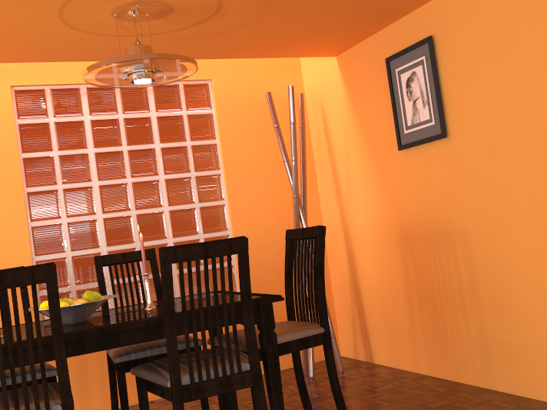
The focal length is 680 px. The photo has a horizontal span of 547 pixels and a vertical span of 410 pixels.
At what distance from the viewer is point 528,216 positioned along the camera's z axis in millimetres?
2614

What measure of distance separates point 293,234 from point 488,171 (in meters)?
0.85

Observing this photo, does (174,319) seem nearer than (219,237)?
Yes

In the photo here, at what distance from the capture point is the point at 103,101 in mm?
3679

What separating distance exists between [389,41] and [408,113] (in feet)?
1.27

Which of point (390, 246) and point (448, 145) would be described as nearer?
point (448, 145)

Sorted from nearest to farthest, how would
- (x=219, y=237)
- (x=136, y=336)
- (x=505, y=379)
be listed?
(x=136, y=336) → (x=505, y=379) → (x=219, y=237)

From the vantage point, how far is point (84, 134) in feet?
11.9

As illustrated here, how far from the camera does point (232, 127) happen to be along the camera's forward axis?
395 centimetres

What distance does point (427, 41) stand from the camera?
301 centimetres

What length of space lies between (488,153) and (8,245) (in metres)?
2.32

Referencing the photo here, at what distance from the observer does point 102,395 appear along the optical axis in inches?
139

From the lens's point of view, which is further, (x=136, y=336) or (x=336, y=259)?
(x=336, y=259)

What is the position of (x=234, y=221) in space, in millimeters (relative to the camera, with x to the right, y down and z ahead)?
(-222, 94, 3901)

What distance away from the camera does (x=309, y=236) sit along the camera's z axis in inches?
112

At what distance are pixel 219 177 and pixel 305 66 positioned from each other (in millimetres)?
874

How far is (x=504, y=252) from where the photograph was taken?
2752 millimetres

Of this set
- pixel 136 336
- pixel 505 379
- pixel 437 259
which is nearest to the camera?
pixel 136 336

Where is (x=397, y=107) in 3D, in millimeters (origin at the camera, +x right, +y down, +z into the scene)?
(599, -473, 3281)

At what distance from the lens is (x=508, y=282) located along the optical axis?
275cm

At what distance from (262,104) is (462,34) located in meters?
1.48

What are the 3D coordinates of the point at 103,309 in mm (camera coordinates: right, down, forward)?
(-756, 466, 3039)

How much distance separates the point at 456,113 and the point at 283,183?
1364mm
